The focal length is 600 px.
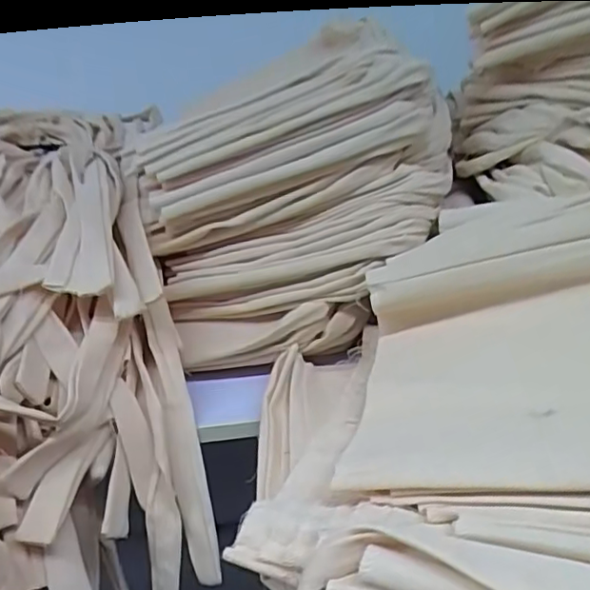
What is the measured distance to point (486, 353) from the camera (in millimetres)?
511

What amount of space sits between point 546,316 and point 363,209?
0.197 metres

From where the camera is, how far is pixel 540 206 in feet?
1.794

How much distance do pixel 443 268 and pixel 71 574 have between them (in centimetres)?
39.6

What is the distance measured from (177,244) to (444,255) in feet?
0.910

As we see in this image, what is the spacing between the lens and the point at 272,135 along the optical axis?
59.7 cm

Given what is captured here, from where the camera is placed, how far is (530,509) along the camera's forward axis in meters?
0.343

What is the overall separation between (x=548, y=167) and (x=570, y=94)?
0.349ft

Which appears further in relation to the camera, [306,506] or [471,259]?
[471,259]

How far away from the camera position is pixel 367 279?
568mm

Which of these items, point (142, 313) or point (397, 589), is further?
point (142, 313)

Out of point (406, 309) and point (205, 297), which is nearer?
point (406, 309)

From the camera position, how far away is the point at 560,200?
54.7 cm

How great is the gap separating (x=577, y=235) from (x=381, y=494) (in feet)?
0.960

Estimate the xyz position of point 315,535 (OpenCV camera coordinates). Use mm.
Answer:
(12, 144, 357)

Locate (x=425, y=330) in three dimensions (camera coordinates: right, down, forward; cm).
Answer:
(12.3, 3.4, 56.4)

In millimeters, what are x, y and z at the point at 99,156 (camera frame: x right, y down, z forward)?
(-231, -163, 705)

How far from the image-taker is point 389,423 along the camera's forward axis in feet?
1.615

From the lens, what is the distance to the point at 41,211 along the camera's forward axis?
60.2 cm

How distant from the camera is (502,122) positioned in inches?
25.82

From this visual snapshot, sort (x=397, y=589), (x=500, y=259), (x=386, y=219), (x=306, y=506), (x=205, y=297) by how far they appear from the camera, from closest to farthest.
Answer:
1. (x=397, y=589)
2. (x=306, y=506)
3. (x=500, y=259)
4. (x=386, y=219)
5. (x=205, y=297)

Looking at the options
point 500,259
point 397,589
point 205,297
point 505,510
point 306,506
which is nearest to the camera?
point 397,589

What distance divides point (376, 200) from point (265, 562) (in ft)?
1.162
